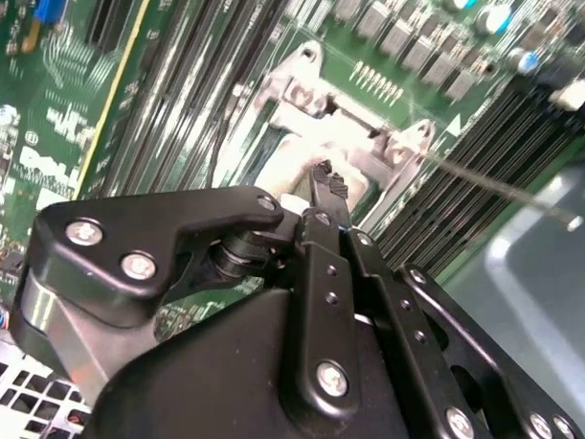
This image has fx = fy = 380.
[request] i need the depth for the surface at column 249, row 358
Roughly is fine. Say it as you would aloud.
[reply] Seven centimetres.
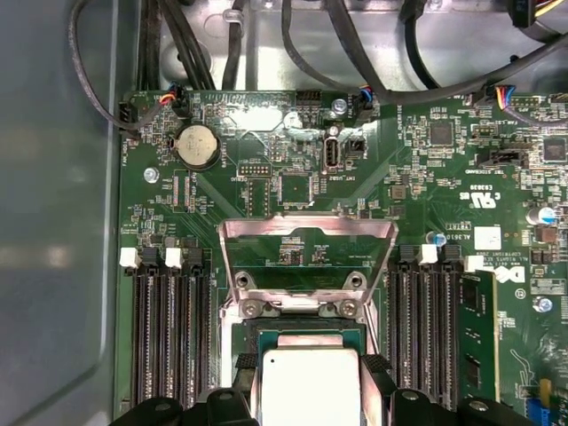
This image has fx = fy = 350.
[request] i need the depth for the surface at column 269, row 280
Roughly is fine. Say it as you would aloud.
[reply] Seventeen centimetres.
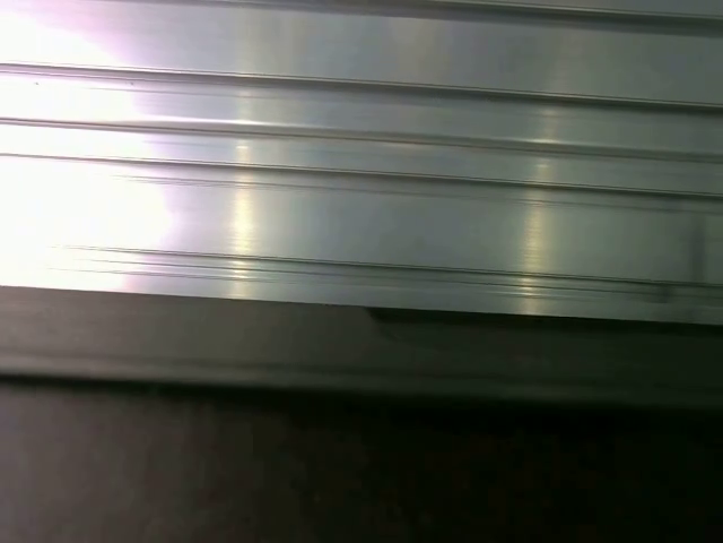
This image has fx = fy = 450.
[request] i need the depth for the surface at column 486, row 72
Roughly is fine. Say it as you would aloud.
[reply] Twenty centimetres.
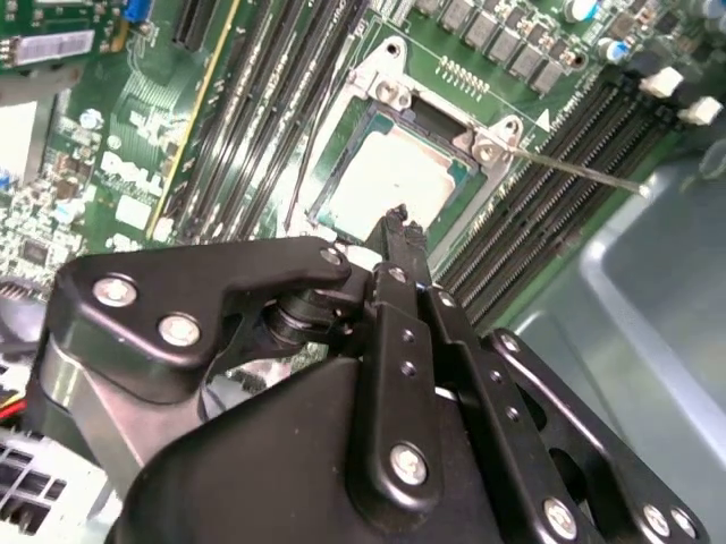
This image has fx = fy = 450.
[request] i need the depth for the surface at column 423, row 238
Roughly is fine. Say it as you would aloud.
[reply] Sixteen centimetres.
